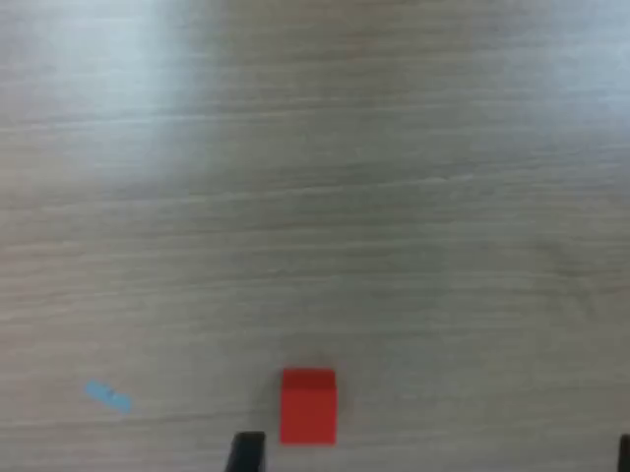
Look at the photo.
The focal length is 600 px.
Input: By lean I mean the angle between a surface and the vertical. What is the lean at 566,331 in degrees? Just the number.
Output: 90
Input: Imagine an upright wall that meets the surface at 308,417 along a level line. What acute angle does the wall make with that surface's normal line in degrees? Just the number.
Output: 3
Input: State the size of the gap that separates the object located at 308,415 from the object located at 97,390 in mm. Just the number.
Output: 74
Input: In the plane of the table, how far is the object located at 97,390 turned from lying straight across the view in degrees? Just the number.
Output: 32
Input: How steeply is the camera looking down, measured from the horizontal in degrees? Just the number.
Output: 82
